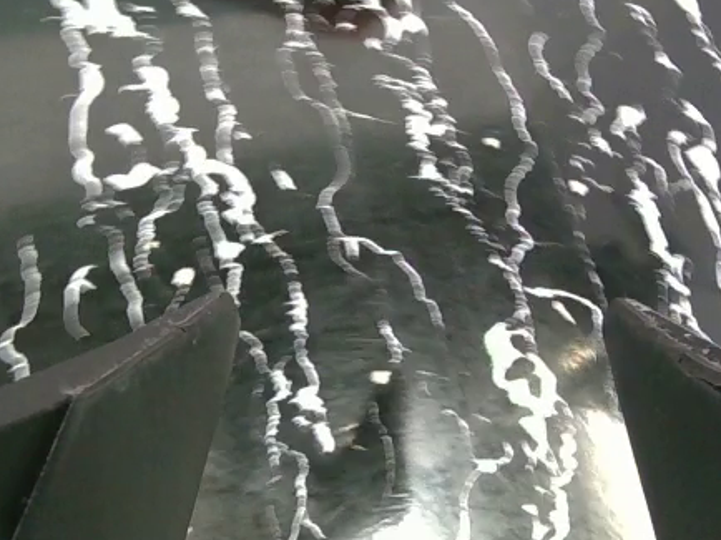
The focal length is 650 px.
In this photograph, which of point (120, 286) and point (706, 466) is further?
point (120, 286)

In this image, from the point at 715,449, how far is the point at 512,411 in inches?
7.33

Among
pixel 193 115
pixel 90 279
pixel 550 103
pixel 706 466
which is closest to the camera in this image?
pixel 706 466

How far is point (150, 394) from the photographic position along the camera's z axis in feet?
0.36

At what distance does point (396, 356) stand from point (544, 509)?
0.09 meters

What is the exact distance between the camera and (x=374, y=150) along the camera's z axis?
298mm

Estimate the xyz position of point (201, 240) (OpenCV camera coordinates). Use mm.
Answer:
(-65, -13, 275)

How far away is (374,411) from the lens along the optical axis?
26.8 centimetres

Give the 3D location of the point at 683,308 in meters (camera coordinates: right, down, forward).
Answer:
(0.157, 0.019, 0.302)

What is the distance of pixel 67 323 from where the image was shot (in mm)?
259

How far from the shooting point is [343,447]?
0.26 metres

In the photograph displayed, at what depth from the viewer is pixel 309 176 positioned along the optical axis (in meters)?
0.29

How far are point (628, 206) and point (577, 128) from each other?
4.8cm

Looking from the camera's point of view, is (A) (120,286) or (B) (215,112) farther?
(B) (215,112)

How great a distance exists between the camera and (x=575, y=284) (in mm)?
296

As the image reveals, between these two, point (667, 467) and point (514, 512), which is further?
point (514, 512)

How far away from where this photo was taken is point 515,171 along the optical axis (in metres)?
0.31

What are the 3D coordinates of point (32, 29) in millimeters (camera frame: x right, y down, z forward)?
(-141, -104, 288)

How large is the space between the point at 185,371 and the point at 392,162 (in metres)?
0.19

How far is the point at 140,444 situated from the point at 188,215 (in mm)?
180

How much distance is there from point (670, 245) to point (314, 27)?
206 mm

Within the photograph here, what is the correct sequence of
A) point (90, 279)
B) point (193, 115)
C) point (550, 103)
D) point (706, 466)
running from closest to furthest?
1. point (706, 466)
2. point (90, 279)
3. point (193, 115)
4. point (550, 103)

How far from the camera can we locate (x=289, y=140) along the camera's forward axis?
0.29 m
